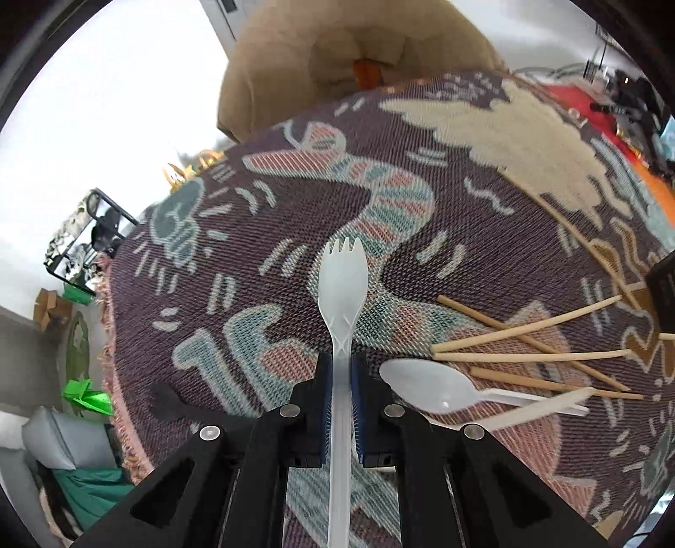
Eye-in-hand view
The camera's distance to the point at [380, 382] comes out to 9 centimetres.
From the point at [506, 373] to the point at [312, 215] it is 17 centimetres.
The depth at the point at [312, 215] is 19 centimetres.
Relative to the camera, the point at [220, 138] sits at a depth of 121 centimetres.
The vector from the point at [530, 189] to the point at [380, 382] has a length of 21 centimetres.
